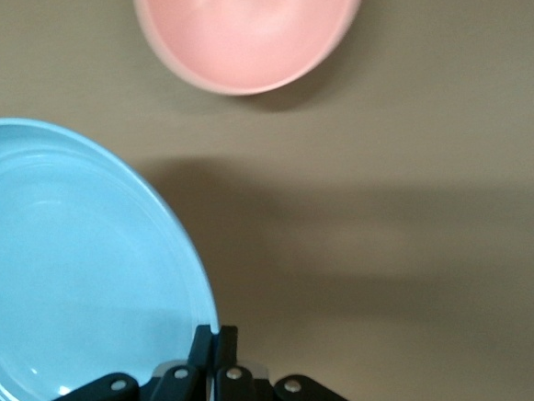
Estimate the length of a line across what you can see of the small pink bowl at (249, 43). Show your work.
Actual span ~ 11.7 cm
Edge pixels: (150, 45), (336, 45)
Span in pixels = 336 - 150 = 186 px
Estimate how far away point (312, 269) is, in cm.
29.6
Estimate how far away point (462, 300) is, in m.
0.279
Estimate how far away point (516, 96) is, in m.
0.247
